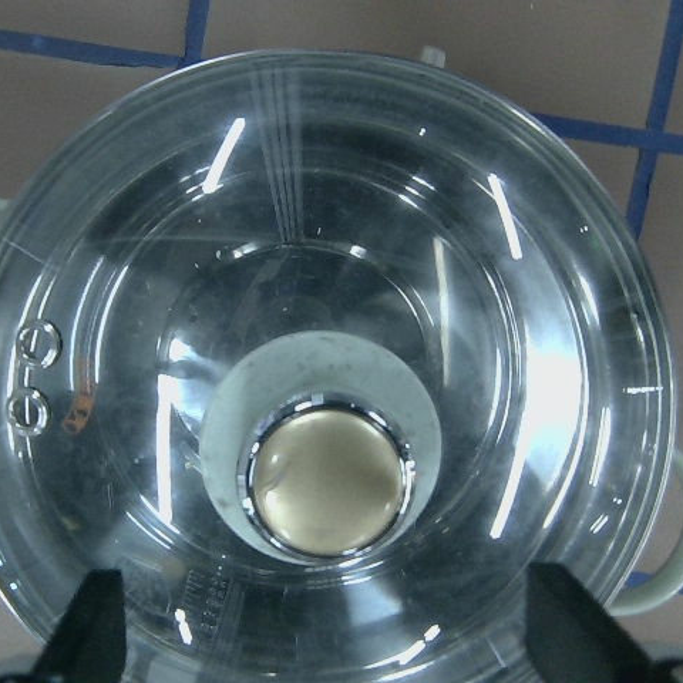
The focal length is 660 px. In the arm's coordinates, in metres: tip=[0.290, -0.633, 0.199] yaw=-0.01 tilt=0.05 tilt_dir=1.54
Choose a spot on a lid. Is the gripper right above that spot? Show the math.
Lid: pixel (308, 352)
Where the gripper would land: (319, 570)
Error right in the picture: about -0.001 m
Error up in the picture: about 0.053 m
Picture right, in the arm's axes = (cos(yaw), sin(yaw)) = (cos(-0.01), sin(-0.01)) = (1.000, -0.010)
Picture up, in the arm's axes = (-sin(yaw), cos(yaw)) = (0.010, 1.000)
Move = error right * picture right + error up * picture up = -0.001 * (1.000, -0.010) + 0.053 * (0.010, 1.000) = (0.000, 0.053) m
New position = tip + move = (0.290, -0.633) + (0.000, 0.053) = (0.290, -0.580) m
Length of the move = sqrt(0.000^2 + 0.053^2) = 0.053 m
Lined up (within 0.02 m)? 0.053 >= 0.02, so no
